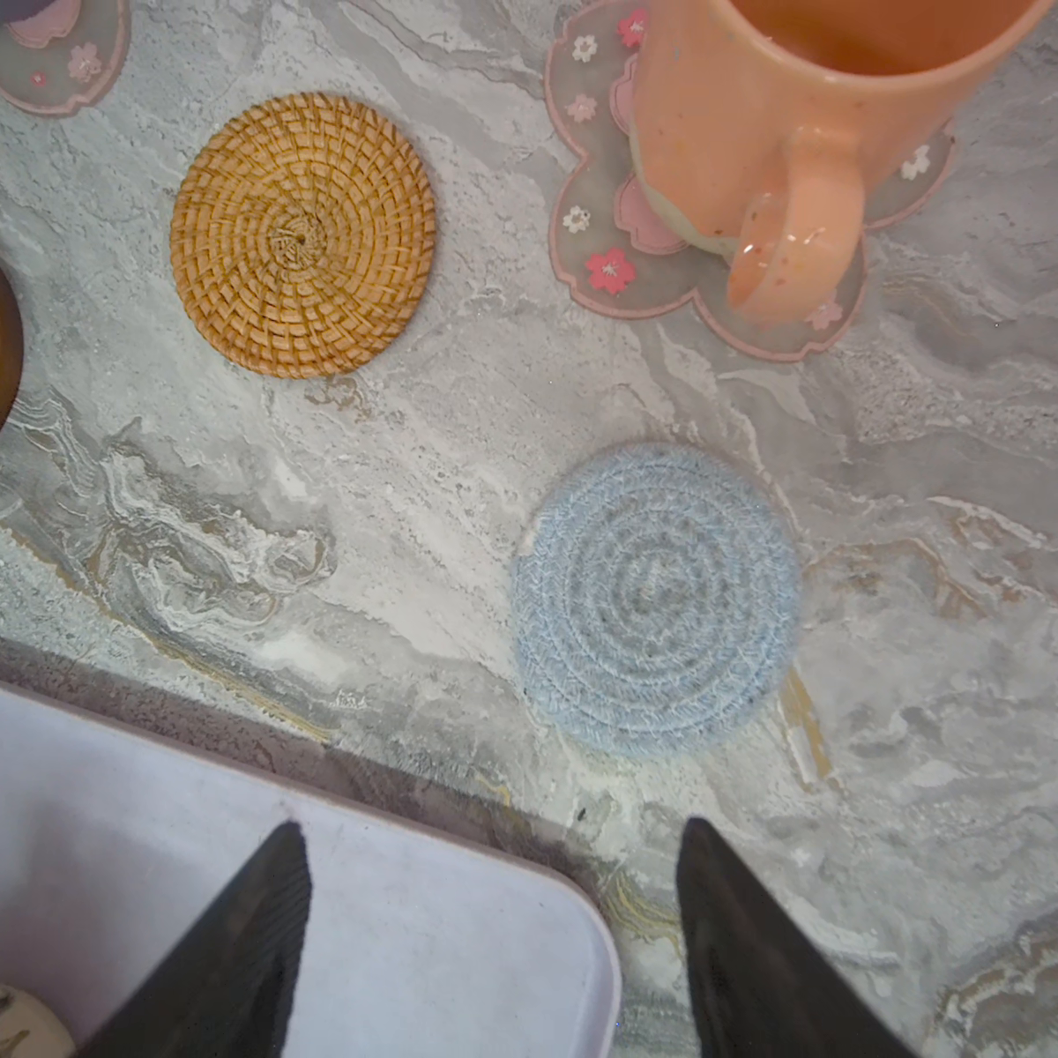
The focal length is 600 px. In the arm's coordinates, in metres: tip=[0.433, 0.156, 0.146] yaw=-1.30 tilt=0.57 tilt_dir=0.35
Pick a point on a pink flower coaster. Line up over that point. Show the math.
Pink flower coaster: pixel (48, 55)
Spot straight below the gripper: (502, 701)
Offset right in the image ≈ -0.193 m
Offset up in the image ≈ 0.247 m
Image right, in the arm's axes = (cos(yaw), sin(yaw)) = (cos(-1.30), sin(-1.30)) = (0.267, -0.964)
Image up, in the arm's axes = (-sin(yaw), cos(yaw)) = (0.964, 0.267)
Move = offset right × image right + offset up × image up = -0.193 × (0.267, -0.964) + 0.247 × (0.964, 0.267) = (0.187, 0.252) m
New position = tip + move = (0.433, 0.156) + (0.187, 0.252) = (0.620, 0.408) m
Distance to move = √(0.187² + 0.252²) = 0.314 m
Lined up already (within 0.02 m)? 0.314 ≥ 0.02, so no
